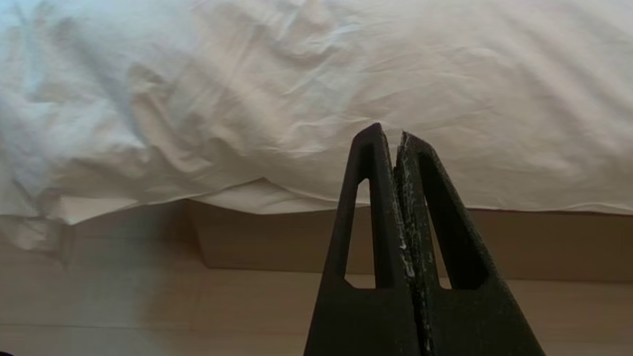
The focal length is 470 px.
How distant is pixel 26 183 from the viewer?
563mm

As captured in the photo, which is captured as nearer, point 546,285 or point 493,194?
point 493,194

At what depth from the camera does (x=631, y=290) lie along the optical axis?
874mm

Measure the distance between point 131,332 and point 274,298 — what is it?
24.9 centimetres

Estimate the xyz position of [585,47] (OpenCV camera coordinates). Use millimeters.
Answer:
(288, -140, 470)

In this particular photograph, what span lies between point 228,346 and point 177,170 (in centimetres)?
39.0

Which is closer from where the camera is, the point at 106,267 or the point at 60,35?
the point at 60,35

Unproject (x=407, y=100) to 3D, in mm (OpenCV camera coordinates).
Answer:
(98, -83, 494)

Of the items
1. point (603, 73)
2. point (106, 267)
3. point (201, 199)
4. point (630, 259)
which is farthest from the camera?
point (106, 267)

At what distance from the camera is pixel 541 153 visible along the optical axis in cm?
50.2

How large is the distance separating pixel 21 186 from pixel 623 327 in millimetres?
987

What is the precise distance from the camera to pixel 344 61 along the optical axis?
495mm

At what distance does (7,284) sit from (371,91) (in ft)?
2.668

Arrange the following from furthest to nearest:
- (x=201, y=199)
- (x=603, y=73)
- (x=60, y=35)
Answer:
(x=201, y=199) → (x=60, y=35) → (x=603, y=73)

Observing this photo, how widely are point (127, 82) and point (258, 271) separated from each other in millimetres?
508

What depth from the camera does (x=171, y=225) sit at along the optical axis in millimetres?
1000

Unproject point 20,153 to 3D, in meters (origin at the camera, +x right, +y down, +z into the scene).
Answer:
(-0.329, -0.027, 0.551)

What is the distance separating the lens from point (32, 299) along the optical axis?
0.899 meters

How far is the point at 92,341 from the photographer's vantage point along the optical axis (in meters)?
0.837

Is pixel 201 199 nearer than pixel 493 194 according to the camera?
No

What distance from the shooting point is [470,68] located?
47.9 cm

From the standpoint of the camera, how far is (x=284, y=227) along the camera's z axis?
0.833 m

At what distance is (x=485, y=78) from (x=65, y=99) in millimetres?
461
